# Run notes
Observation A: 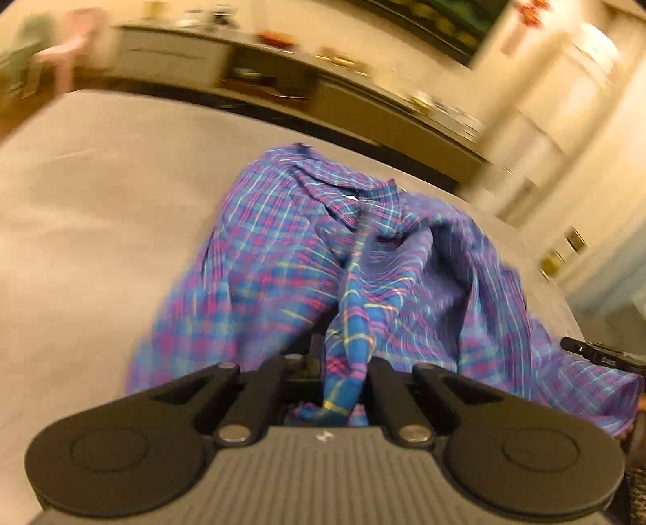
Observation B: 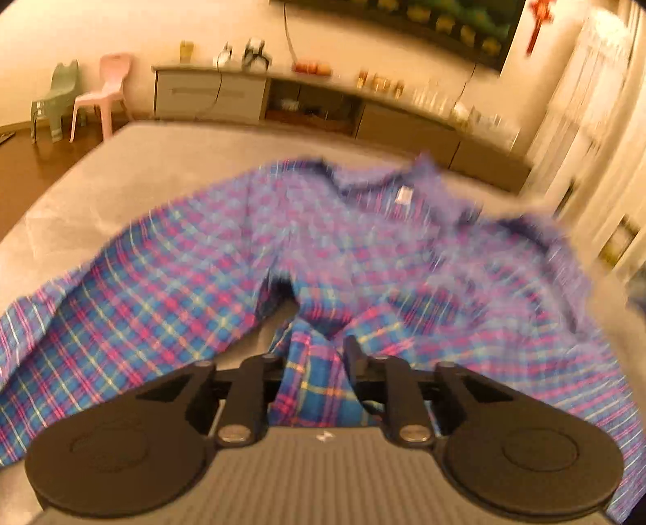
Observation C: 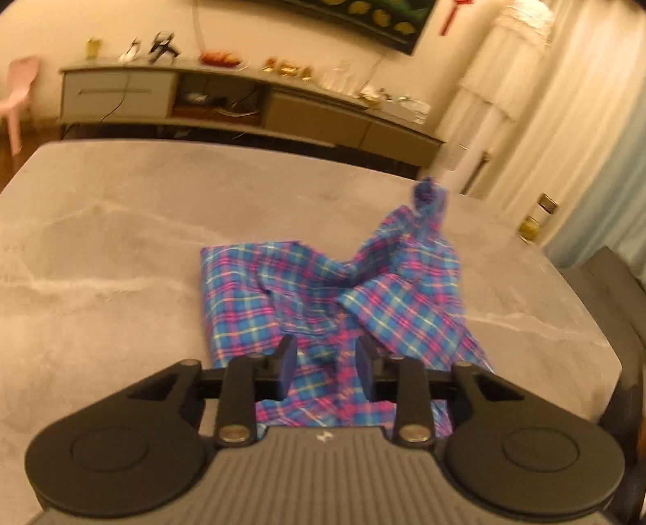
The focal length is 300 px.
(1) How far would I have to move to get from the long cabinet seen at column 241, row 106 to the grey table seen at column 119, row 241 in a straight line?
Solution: Just about 1.4 metres.
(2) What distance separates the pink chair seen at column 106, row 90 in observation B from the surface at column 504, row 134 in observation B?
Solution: ~2.6 metres
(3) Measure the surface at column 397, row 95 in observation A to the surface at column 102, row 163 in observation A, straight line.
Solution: The distance is about 1.5 metres.
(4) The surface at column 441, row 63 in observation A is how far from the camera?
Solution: 1.5 metres or so.
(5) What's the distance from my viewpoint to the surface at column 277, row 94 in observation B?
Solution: Around 1.5 metres.
